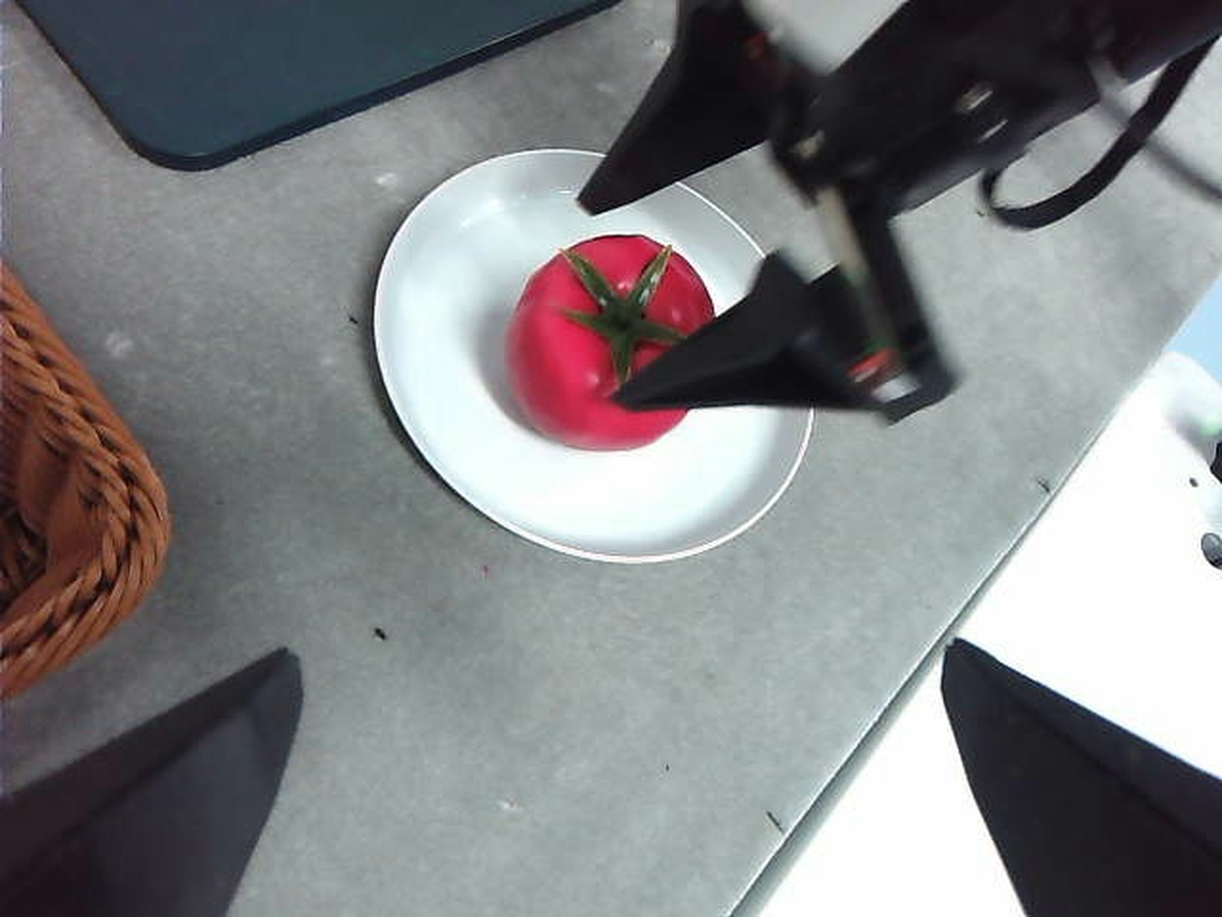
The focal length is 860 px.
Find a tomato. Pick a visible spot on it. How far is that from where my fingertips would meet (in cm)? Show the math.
Where the fingertips would meet: at (632, 667), depth: about 12.3 cm
Tomato: at (613, 300), depth: about 31.2 cm
Forward = object depth - fingertip depth = 31.2 - 12.3 = 18.9 cm
Right of the fingertips: about -0.5 cm
Down from the fingertips: about -8.7 cm
Total distance = sqrt(forward^2 + right^2 + down^2) = sqrt(18.9^2 + (-0.5)^2 + (-8.7)^2) = 20.8 cm
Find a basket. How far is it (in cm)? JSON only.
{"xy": [83, 495], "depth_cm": 23.3}
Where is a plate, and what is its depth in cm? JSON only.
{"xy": [673, 497], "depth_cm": 35.5}
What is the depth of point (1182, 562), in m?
0.443
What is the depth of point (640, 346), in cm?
31.3
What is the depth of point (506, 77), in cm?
41.2
